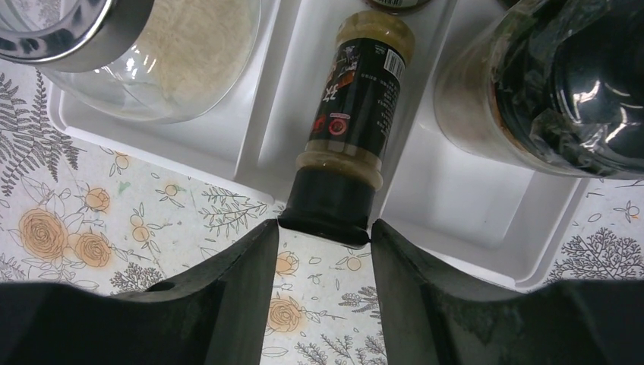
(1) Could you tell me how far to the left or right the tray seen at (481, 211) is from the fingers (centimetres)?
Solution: In the left-right direction, the tray is displaced from the claw by 9.4 cm right.
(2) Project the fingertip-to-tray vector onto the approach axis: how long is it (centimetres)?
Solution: Looking down the gripper's axis, the fingertips are behind the tray by 3.2 cm.
